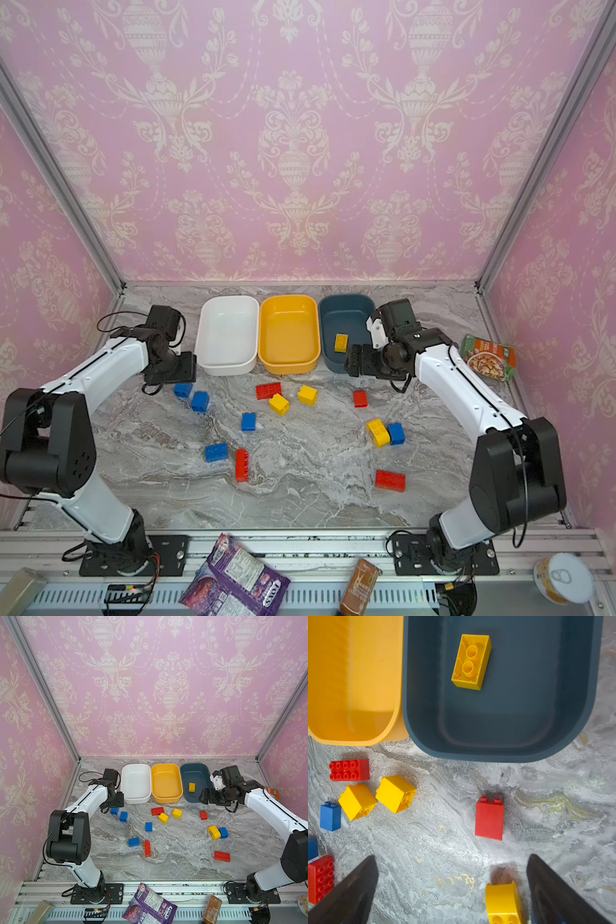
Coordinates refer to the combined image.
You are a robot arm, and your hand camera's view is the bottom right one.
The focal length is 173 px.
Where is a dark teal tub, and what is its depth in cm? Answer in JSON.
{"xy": [509, 728], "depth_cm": 20.1}
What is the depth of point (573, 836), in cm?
18.6
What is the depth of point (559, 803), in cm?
19.0
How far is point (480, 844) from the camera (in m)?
0.22
